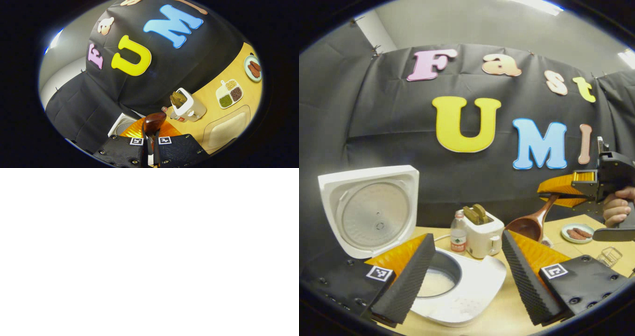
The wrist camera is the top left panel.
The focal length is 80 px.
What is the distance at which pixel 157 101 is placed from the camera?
688mm

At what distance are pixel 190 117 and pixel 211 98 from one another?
207 millimetres

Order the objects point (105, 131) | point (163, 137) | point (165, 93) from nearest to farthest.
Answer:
point (163, 137), point (165, 93), point (105, 131)

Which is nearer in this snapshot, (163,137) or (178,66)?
(163,137)

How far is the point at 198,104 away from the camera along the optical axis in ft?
0.990

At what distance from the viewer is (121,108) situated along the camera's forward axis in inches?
28.33

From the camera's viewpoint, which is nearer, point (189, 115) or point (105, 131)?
point (189, 115)

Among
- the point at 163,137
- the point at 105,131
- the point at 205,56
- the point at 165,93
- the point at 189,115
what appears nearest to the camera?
the point at 163,137

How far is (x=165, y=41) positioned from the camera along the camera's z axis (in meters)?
0.382

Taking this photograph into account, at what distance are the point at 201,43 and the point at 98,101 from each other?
1.153m

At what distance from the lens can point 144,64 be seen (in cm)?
51.5

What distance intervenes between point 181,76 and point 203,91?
22.2 centimetres

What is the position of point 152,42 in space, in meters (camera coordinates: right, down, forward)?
(0.016, -0.310, 0.411)

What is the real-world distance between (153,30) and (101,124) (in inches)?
54.11

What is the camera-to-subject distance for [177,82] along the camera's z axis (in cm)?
52.8

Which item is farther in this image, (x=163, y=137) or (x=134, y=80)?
(x=134, y=80)

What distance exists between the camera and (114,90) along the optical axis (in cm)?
69.3

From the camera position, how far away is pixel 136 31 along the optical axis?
0.377 m

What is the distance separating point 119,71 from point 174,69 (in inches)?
18.07

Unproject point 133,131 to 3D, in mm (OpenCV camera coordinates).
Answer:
(-23, 72, 83)

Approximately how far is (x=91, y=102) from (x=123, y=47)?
0.852m

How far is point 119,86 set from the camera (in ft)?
2.227

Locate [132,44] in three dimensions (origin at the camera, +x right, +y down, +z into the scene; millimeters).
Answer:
(-125, -326, 445)
